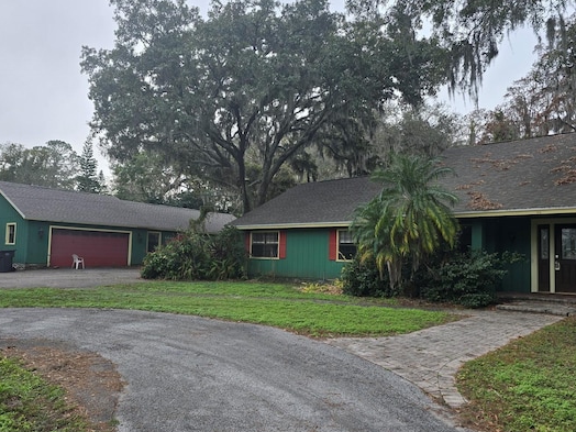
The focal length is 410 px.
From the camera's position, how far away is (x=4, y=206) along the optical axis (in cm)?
2005

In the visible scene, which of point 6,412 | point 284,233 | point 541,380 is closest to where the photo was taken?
point 6,412

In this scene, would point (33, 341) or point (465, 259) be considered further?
point (465, 259)

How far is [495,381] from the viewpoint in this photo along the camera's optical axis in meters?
4.05

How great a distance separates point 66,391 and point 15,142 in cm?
5085

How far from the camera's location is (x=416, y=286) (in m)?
10.3

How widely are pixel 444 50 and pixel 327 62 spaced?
6.77 m

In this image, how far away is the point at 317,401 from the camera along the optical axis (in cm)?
350

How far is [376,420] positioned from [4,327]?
6029 millimetres

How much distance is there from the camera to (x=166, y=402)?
11.1 ft

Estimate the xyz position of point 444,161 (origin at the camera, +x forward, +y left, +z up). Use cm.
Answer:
(1429, -539, 188)

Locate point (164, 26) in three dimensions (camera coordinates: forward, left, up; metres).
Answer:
(18.32, 5.36, 8.18)

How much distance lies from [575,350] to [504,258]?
4.81 meters

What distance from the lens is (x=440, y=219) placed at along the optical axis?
9.11 meters

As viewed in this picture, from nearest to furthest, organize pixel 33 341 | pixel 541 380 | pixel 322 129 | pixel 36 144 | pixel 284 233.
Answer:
1. pixel 541 380
2. pixel 33 341
3. pixel 284 233
4. pixel 322 129
5. pixel 36 144

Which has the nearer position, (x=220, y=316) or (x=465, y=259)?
(x=220, y=316)

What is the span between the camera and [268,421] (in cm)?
306

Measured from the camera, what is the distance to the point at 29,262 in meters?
18.6

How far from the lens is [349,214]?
1305 centimetres

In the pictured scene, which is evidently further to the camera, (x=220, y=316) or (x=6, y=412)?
(x=220, y=316)

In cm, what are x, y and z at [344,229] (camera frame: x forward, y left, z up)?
(1314, -181, -43)

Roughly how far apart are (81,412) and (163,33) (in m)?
18.1

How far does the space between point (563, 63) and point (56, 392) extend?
15.6 meters
